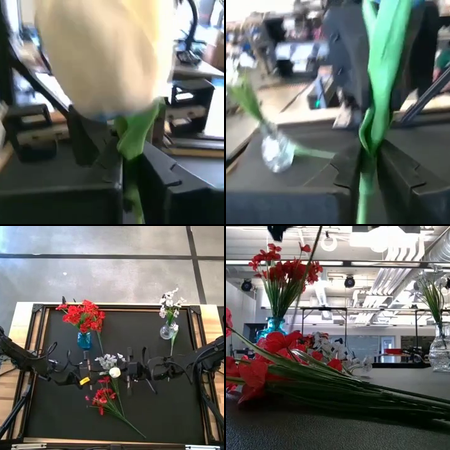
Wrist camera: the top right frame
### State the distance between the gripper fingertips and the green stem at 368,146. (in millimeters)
About 16 mm

